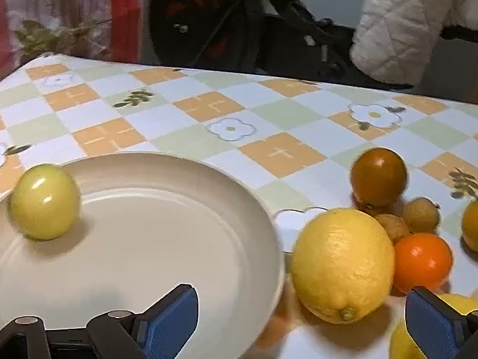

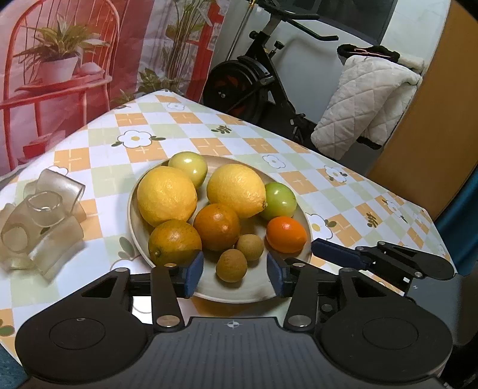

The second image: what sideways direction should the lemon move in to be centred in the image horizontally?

Right

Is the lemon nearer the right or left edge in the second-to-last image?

Right

